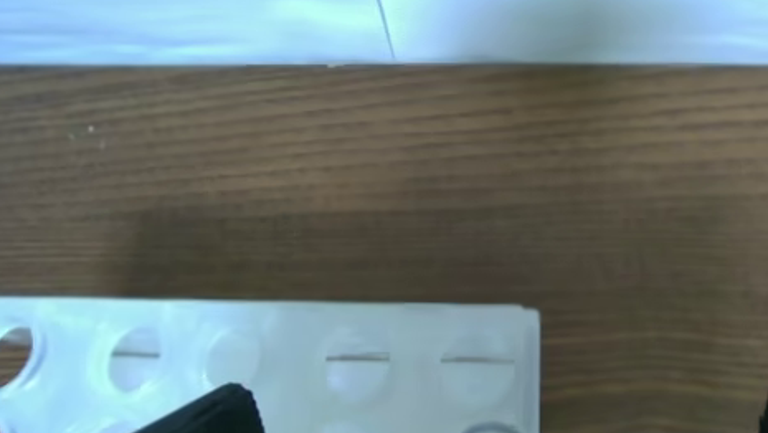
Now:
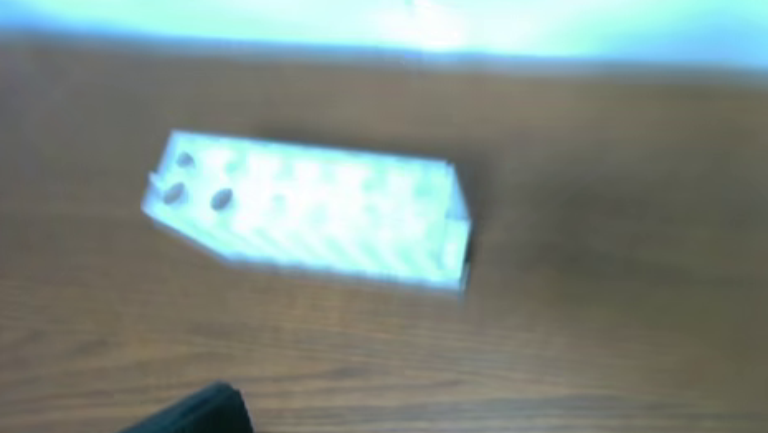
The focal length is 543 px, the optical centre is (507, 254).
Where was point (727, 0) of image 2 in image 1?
out of view
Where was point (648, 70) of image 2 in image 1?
[760, 69]
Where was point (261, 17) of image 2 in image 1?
[107, 17]
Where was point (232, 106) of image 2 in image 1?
[70, 173]
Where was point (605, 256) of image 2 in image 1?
[753, 398]
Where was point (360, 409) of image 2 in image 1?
out of view
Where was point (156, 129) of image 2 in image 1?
out of view
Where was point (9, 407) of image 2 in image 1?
out of view
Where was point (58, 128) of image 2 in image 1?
out of view
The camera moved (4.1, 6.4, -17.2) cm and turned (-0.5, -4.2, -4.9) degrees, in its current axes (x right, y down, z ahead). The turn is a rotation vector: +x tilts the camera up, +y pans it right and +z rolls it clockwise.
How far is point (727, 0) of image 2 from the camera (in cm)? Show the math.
In image 1: out of view, so can't triangulate
Depth by eye ≈ 36.5 cm
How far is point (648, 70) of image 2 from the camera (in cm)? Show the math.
In image 1: (760, 69)
Lens distortion: small
With the camera's turn undone = (760, 69) rotated by (0.5, 4.2, 4.9) degrees = (827, 81)
Parallax in x = 827 - 648 = 179 px
Pixels from centre = 827 - 507 = 320 px
Depth = (focal length · move right - pixels from centre · move ahead) / parallax = (543 · 4.1 - 320 · (-17.2)) / 179 = (2226.3 - (-5504)) / 179 = 7730.3 / 179 = 43.2 cm
